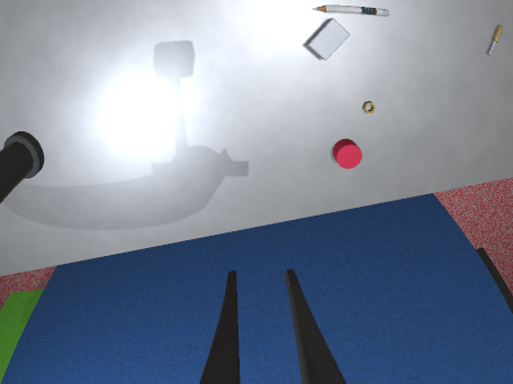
What direction, left or right, puts the gripper in line with the block? Format: JSON
=> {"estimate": "right"}
Q: how far are the fingertips from the cylinder in cm? Format: JSON
=> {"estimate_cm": 28.6}
The nut: how far in front of the fingers, along the direction the hand points in cm? Format: JSON
=> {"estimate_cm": 25.5}
How far must the jaws travel forward to reach the level of the pen in cm? Format: JSON
=> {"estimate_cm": 25.9}
How far forward along the approach axis does the block sit relative to the gripper's fingertips in cm? Format: JSON
=> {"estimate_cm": 24.7}
Which side of the fingers is the pen on, and how far over in cm? Format: JSON Positive means right.
=> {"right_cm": 13.8}
How far from the tips of my gripper is the point at column 311, row 17 in cm? Format: JSON
=> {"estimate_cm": 32.0}
